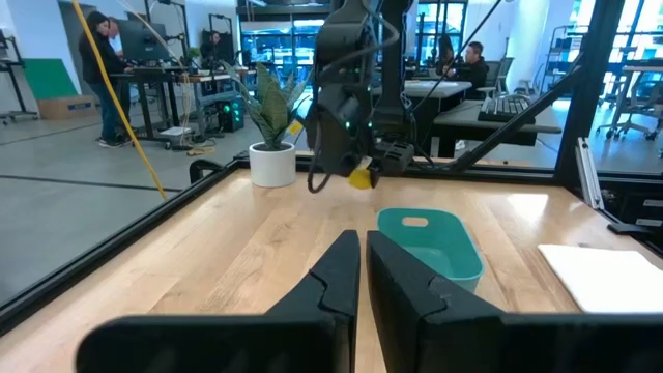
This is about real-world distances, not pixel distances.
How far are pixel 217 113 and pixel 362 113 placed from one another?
4533 millimetres

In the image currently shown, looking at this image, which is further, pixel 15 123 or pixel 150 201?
pixel 15 123

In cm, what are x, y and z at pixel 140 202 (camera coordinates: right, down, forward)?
(-152.2, 10.1, 261.5)

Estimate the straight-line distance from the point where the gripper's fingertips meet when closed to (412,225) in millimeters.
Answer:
366

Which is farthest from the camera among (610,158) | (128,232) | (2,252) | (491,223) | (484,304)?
(610,158)

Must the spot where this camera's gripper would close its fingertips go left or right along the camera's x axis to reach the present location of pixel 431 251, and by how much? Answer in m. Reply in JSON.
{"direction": "right", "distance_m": 0.120}

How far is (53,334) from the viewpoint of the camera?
312 millimetres

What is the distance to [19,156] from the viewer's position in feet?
12.056

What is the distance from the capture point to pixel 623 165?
3144mm

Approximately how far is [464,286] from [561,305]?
0.134 metres

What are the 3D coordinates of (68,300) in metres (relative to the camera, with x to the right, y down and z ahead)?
(-0.284, 0.119, 0.355)

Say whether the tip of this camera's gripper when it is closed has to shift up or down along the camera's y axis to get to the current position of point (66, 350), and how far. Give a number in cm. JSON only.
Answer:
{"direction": "down", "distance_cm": 12.4}

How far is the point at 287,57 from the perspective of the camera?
4.213 meters

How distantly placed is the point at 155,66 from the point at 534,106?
13.146 feet

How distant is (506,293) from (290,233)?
29.2cm

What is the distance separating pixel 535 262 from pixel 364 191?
0.320 m

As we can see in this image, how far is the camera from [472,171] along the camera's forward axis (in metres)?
0.732

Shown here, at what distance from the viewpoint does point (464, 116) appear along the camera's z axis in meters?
1.093

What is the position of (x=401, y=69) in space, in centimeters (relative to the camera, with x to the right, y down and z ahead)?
(13.2, -23.5, 65.7)

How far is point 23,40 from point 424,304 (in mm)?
6549

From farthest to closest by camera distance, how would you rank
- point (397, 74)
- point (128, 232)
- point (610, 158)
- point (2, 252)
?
point (610, 158) → point (2, 252) → point (397, 74) → point (128, 232)

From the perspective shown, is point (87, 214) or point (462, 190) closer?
point (462, 190)

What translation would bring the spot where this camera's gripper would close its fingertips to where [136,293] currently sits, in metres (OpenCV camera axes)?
(-0.229, 0.096, 0.258)

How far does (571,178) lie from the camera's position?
67.6cm

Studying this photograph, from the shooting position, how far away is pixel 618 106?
3910mm

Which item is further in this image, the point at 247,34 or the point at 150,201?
the point at 247,34

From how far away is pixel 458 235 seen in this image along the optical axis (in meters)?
0.409
